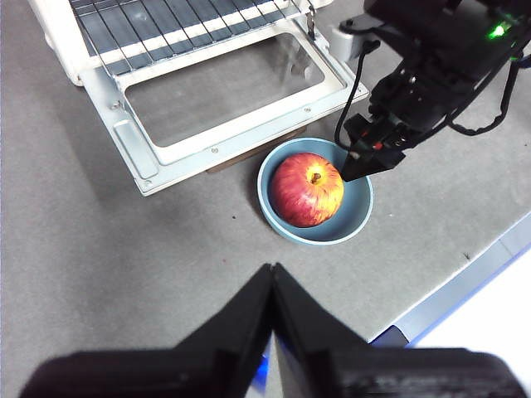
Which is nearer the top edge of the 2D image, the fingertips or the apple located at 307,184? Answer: The apple located at 307,184 is closer to the top edge than the fingertips.
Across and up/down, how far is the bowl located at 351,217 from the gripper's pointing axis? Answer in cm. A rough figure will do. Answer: Aligning the claw with the bowl located at 351,217 in the tool frame takes 8 centimeters to the right and 8 centimeters down.
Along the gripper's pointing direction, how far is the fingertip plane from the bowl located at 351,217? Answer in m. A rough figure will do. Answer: Still 0.26 meters.
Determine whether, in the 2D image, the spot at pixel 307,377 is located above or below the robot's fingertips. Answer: In the 2D image, the spot at pixel 307,377 is below the robot's fingertips.
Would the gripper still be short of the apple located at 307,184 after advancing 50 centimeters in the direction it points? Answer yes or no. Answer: no
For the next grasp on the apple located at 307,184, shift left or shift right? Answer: Going by the photo, right.
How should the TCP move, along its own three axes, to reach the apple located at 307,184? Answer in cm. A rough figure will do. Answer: Move the gripper 3 centimeters to the right, 4 centimeters down and 24 centimeters forward.
